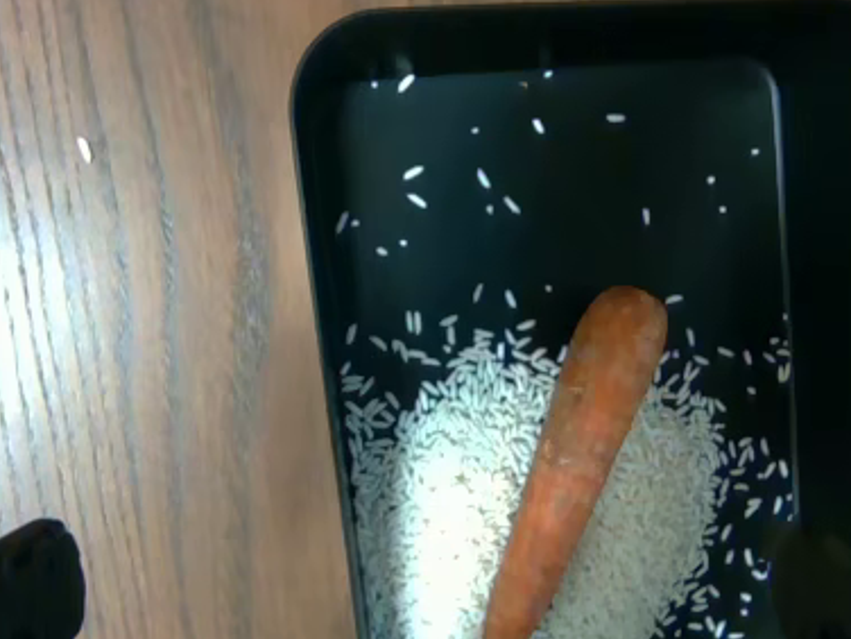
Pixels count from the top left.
1. From the camera's view, is it false that the carrot is to the right of the gripper?
no
2. Swiping the carrot toward the gripper: left or right, from the camera's view?
left
